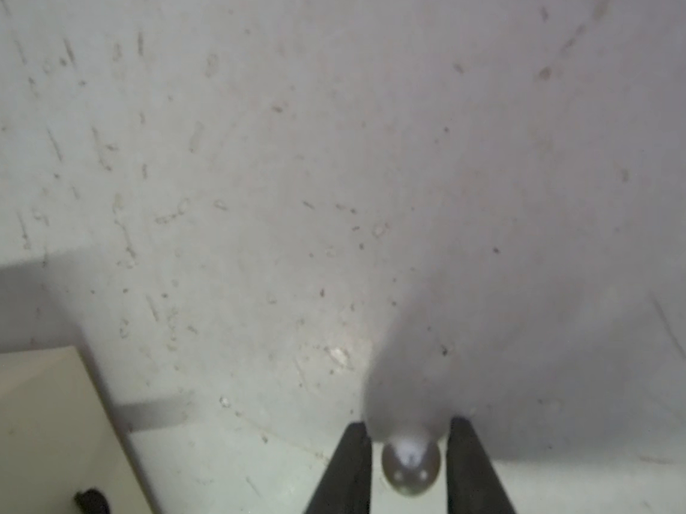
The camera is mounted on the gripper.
Compute the depth of the spot at (341,236) in camera coordinates. Reply in plain English.

Somewhere near 0.089m.

How far off is the spot at (382,471) from whoever took this picture? Reply in plain English.

It's 0.111m away.

The spot at (418,309) is how far from the camera? Reply in plain English.

About 0.090m.

